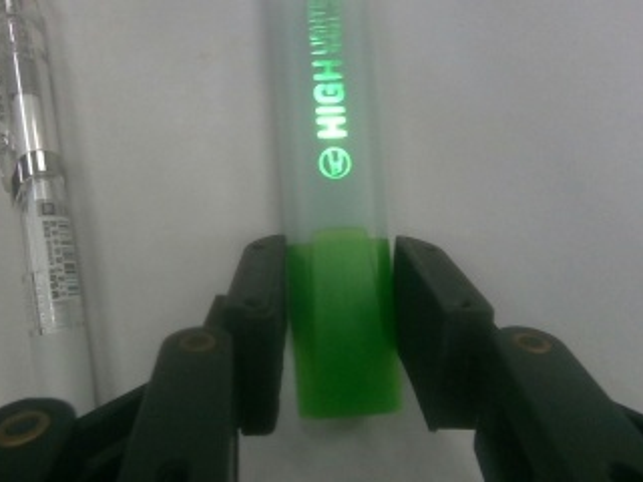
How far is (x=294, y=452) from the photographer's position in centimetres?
10.7

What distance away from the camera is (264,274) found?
0.076 m

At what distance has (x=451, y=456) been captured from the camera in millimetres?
109

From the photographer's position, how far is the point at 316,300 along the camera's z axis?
8.1 cm

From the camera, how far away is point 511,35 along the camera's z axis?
0.122 meters

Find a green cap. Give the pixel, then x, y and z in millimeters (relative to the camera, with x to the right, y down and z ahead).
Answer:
[344, 332], at (4, 17, 81)

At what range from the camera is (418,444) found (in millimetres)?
109

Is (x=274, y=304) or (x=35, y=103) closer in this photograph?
(x=274, y=304)

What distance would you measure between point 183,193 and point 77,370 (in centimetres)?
5.0

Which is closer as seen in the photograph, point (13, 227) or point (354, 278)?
point (354, 278)

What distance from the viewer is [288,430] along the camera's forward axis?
4.21 inches

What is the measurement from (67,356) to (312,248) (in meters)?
0.066

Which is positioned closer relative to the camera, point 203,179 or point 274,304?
point 274,304

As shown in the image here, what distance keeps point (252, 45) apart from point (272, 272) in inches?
2.78

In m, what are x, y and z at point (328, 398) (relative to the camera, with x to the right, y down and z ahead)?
(0.001, 0.029, 0.080)

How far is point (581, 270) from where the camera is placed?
0.117 m

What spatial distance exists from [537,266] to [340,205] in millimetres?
63

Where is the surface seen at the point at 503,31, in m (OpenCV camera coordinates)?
(0.050, -0.058, 0.122)
